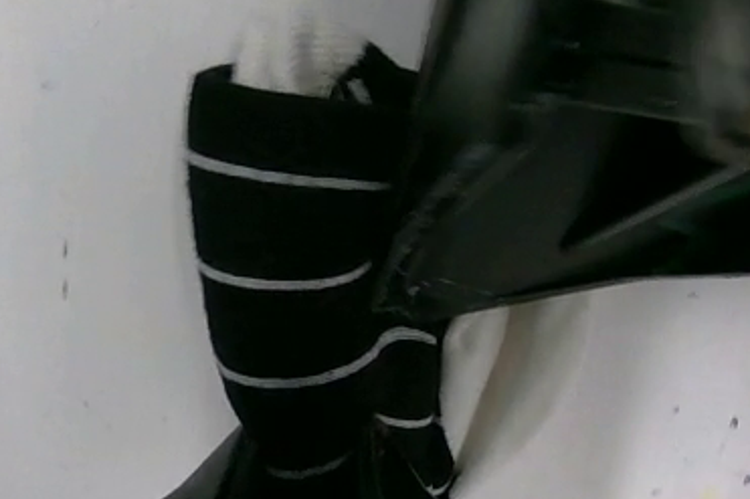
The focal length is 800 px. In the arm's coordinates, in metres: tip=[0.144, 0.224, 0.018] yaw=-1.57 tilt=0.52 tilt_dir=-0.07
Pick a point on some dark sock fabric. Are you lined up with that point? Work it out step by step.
Dark sock fabric: at (290, 170)
Where the gripper would land: (311, 437)
Gap right in the picture ≈ -0.003 m
Gap up in the picture ≈ 0.053 m
Picture right, in the arm's axes = (cos(yaw), sin(yaw)) = (cos(-1.57), sin(-1.57)) = (0.001, -1.000)
Picture up, in the arm's axes = (-sin(yaw), cos(yaw)) = (1.000, 0.001)
Move = gap right × picture right + gap up × picture up = -0.003 × (0.001, -1.000) + 0.053 × (1.000, 0.001) = (0.053, 0.003) m
Target = tip + move = (0.144, 0.224) + (0.053, 0.003) = (0.197, 0.227) m
Distance to move = √(0.053² + 0.003²) = 0.053 m
Lined up (within 0.02 m)? 0.053 ≥ 0.02, so no
